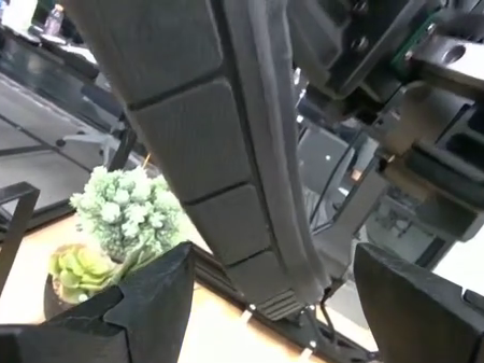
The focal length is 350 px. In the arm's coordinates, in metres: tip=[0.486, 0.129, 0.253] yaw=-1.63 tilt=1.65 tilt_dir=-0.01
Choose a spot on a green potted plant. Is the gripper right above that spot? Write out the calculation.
Green potted plant: pixel (129, 213)
Spot straight below the gripper: below the image
Error right in the image: about -0.078 m
Error up in the image: about 0.278 m
Image right, in the arm's axes = (cos(yaw), sin(yaw)) = (cos(-1.63), sin(-1.63)) = (-0.059, -0.998)
Image up, in the arm's axes = (-sin(yaw), cos(yaw)) = (0.998, -0.059)
Move = error right * image right + error up * image up = -0.078 * (-0.059, -0.998) + 0.278 * (0.998, -0.059) = (0.282, 0.061) m
New position = tip + move = (0.486, 0.129) + (0.282, 0.061) = (0.768, 0.190) m
Length of the move = sqrt(0.282^2 + 0.061^2) = 0.289 m
Lined up (within 0.02 m)? 0.289 >= 0.02, so no
